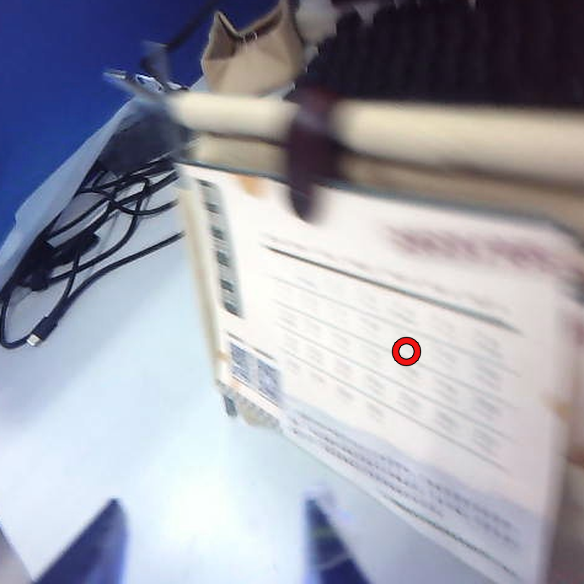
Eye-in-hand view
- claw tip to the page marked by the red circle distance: 0.08 m
